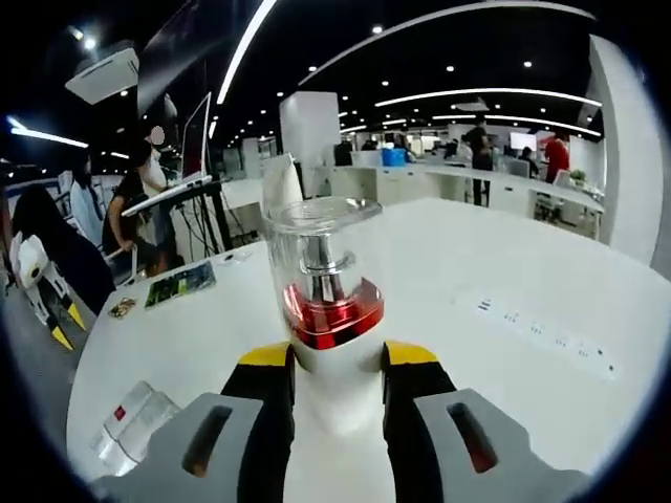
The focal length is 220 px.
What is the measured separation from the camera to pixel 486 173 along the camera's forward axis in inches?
86.17

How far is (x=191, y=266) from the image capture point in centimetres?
43.0

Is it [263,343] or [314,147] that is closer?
[263,343]

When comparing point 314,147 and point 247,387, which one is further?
point 314,147

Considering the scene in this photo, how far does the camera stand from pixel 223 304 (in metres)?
0.30

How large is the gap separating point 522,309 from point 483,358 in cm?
11.4

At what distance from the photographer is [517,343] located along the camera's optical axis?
0.17 m

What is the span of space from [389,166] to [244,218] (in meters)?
1.98

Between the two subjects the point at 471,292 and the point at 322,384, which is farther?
the point at 471,292

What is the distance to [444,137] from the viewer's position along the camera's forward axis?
449.4cm

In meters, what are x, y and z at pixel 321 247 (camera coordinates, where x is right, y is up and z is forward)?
(-0.005, 0.000, 0.076)

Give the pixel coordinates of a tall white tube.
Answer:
(281, 182)

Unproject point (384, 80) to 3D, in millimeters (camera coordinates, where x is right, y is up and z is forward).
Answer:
(974, 3494, 3580)

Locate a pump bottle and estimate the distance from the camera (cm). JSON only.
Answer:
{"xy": [327, 304], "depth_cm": 8.0}

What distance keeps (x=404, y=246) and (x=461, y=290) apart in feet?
0.57

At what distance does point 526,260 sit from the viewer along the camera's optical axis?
1.042 feet

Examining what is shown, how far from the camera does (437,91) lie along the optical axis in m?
3.80

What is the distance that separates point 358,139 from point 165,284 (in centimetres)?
517.8

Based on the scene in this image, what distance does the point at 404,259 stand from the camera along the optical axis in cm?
38.4

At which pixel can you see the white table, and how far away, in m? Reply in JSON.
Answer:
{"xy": [504, 274], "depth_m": 0.293}
